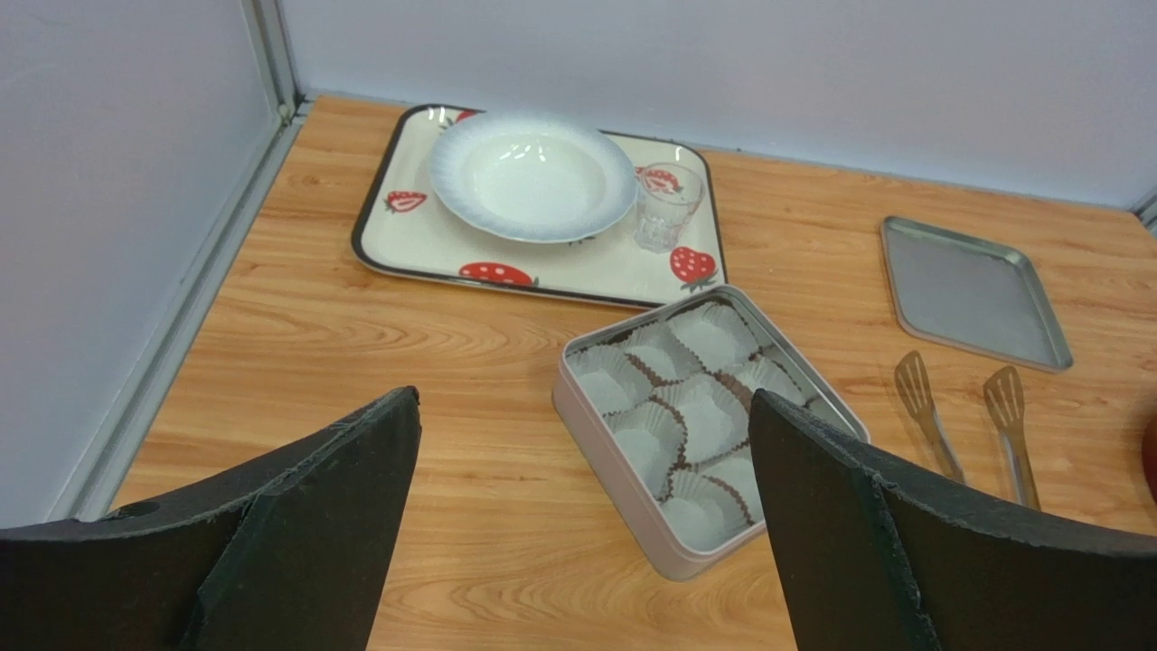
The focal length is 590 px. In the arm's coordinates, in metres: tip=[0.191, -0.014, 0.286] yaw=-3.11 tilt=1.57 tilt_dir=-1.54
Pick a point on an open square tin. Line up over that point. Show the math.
Open square tin: pixel (611, 467)
Where the gripper would land: (511, 646)
Offset right in the picture ≈ 0.060 m
Offset up in the picture ≈ 0.110 m
Picture right, in the arm's axes = (cos(yaw), sin(yaw)) = (cos(-3.11), sin(-3.11)) = (-1.000, -0.032)
Picture up, in the arm's axes = (-sin(yaw), cos(yaw)) = (0.032, -1.000)
Move = offset right · picture right + offset up · picture up = 0.060 · (-1.000, -0.032) + 0.110 · (0.032, -1.000) = (-0.056, -0.112) m
Target = tip + move = (0.191, -0.014) + (-0.056, -0.112) = (0.135, -0.126) m
Distance to move = √((-0.056)² + (-0.112)²) = 0.125 m
Already lined up (within 0.02 m)? 0.125 ≥ 0.02, so no
